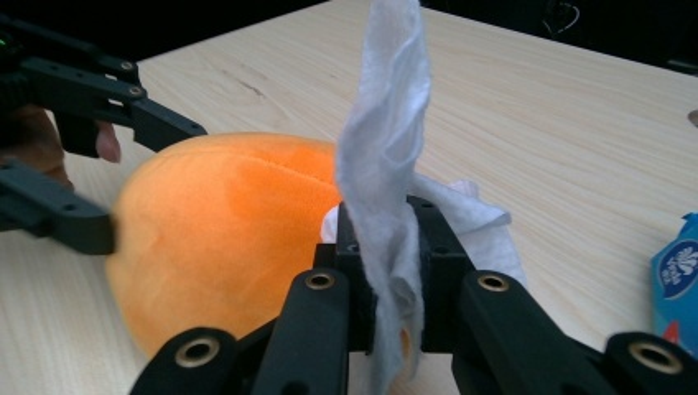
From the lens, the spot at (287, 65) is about 43.9 cm away.
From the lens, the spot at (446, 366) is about 17.9 cm away.
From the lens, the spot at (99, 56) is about 17.7 cm away.
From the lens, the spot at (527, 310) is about 6.1 cm away.
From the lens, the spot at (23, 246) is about 24.9 cm away.
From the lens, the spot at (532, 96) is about 35.9 cm away.
